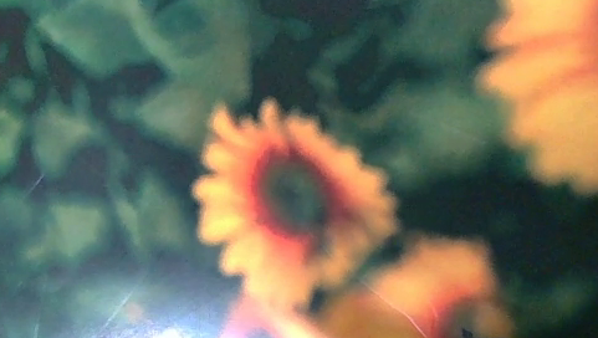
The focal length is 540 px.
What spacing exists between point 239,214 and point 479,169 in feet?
0.17

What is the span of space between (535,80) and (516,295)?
0.115 ft

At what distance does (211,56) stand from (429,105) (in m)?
0.05

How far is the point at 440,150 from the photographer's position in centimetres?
9.3

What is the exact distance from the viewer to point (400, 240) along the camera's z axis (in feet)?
0.32

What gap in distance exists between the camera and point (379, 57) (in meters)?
0.10

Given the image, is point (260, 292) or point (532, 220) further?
point (260, 292)

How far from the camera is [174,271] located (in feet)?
0.40

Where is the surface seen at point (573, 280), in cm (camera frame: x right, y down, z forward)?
(4.3, 1.7, 8.2)

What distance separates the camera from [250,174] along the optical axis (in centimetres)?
11.2

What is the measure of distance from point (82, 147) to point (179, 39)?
0.133 feet

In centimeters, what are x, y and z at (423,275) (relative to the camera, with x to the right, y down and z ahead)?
(2.2, 1.9, 9.4)

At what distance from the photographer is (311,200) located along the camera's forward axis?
105 mm

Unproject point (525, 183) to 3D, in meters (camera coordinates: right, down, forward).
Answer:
(0.037, 0.002, 0.086)

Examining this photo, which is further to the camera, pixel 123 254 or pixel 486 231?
pixel 123 254

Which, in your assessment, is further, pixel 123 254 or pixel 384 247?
pixel 123 254

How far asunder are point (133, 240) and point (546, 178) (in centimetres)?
9.3

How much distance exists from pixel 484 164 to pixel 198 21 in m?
0.07

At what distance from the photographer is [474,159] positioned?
3.55 inches

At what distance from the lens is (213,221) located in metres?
0.12

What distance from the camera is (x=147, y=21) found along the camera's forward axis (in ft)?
0.41
